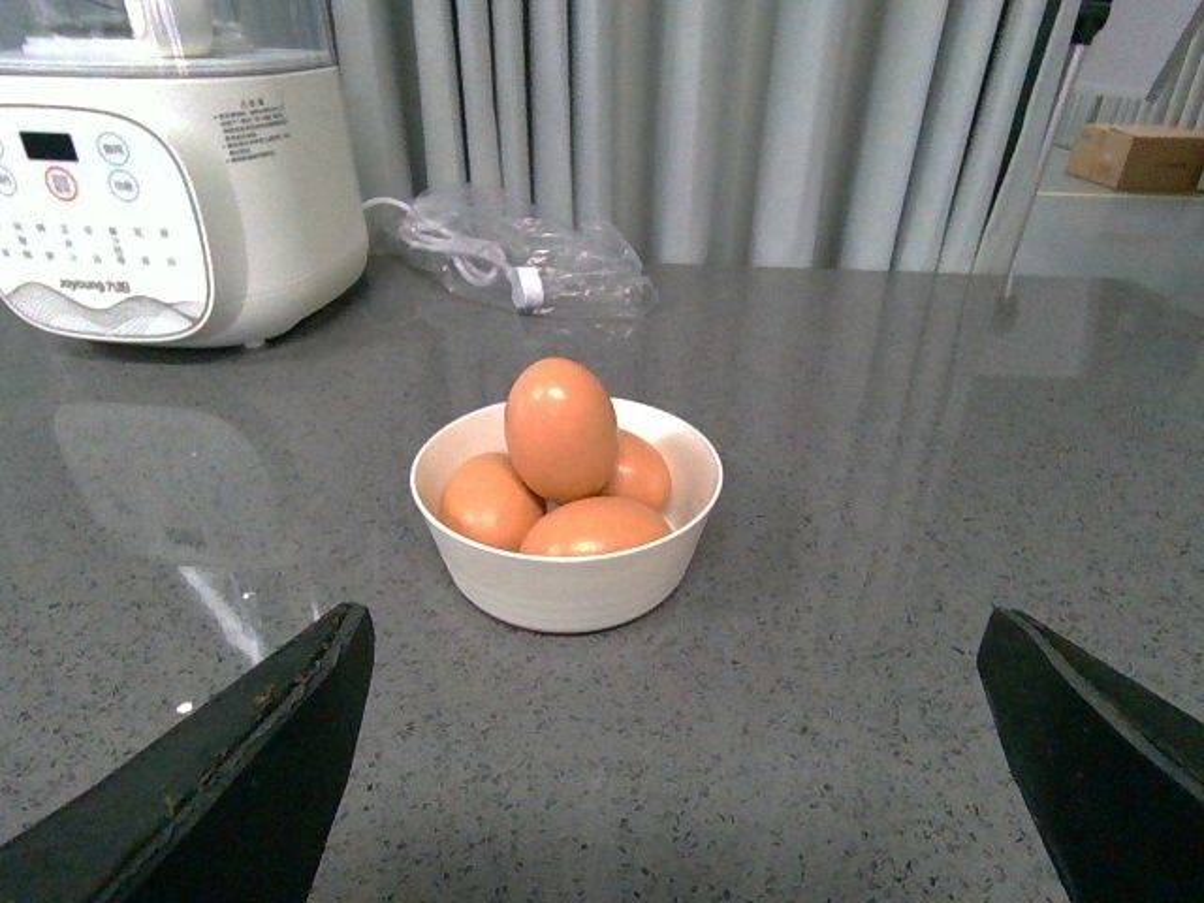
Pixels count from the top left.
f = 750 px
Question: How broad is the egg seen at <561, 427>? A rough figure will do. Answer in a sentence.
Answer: The egg seen at <561, 427> is approximately 4 cm in width.

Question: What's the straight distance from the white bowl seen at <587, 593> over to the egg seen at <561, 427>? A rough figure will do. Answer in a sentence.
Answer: From the white bowl seen at <587, 593> to the egg seen at <561, 427> it is 6 cm.

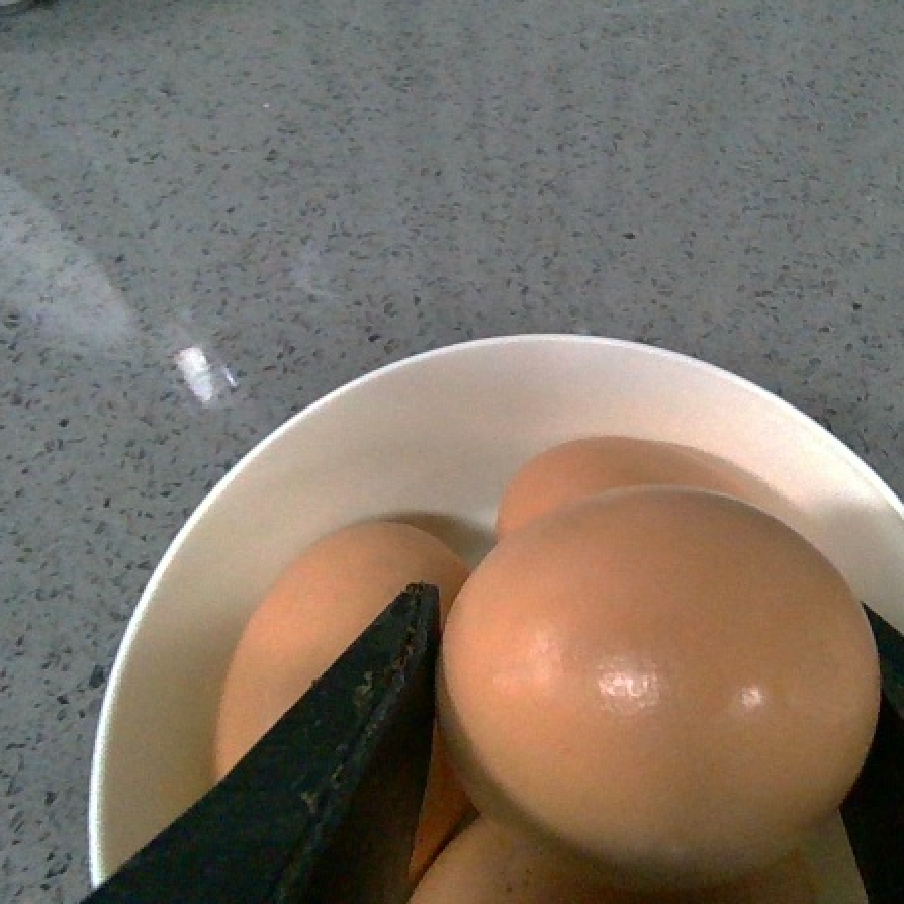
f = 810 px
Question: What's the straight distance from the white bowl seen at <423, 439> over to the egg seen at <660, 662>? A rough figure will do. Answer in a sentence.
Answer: From the white bowl seen at <423, 439> to the egg seen at <660, 662> it is 7 cm.

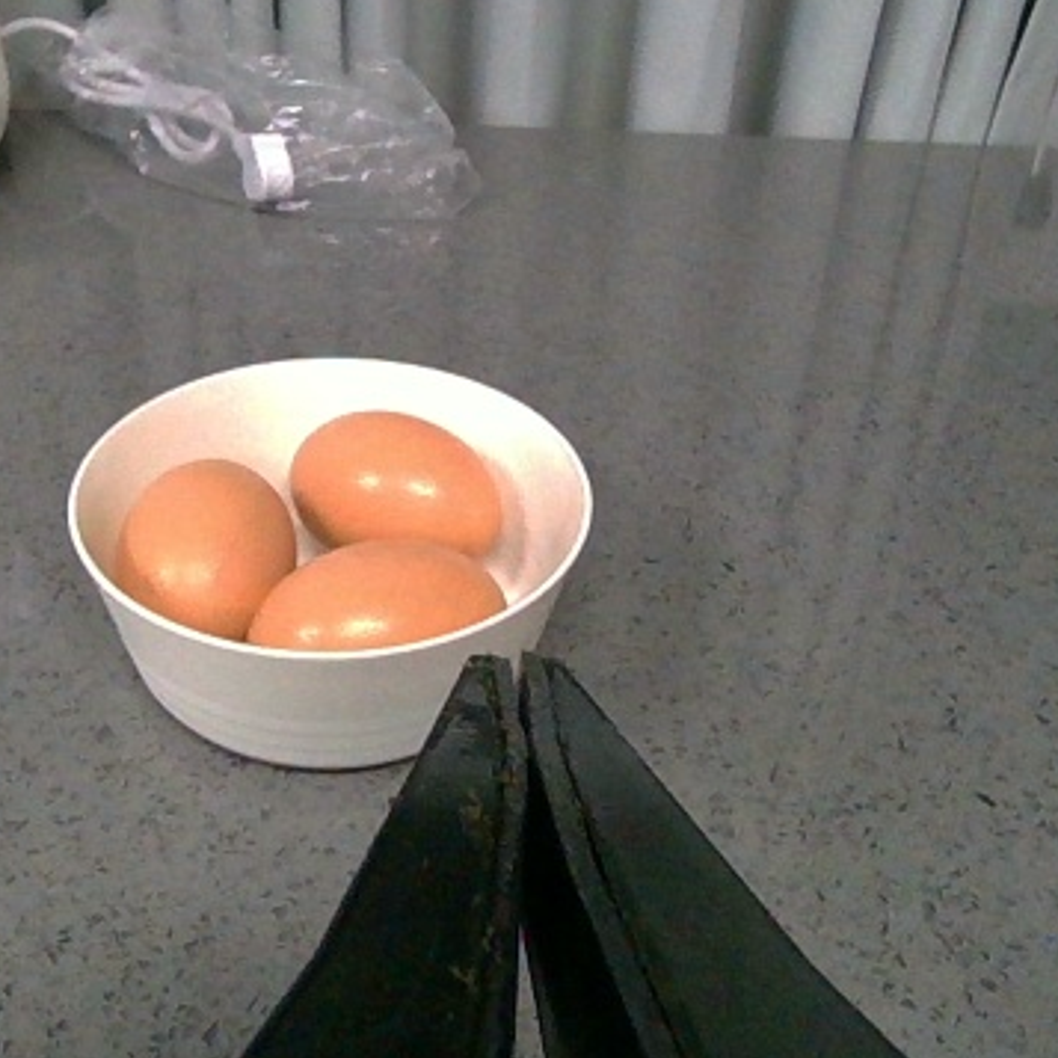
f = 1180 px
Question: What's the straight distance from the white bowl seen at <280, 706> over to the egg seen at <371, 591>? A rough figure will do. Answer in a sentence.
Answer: From the white bowl seen at <280, 706> to the egg seen at <371, 591> it is 3 cm.

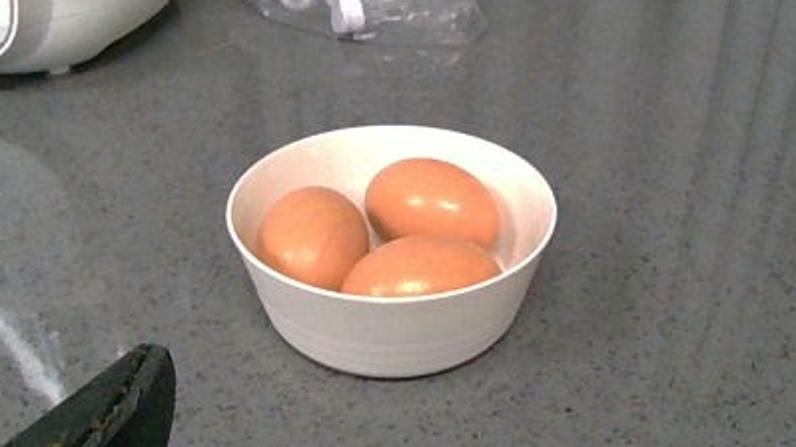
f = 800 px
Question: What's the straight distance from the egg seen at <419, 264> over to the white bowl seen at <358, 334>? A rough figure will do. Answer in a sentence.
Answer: From the egg seen at <419, 264> to the white bowl seen at <358, 334> it is 3 cm.

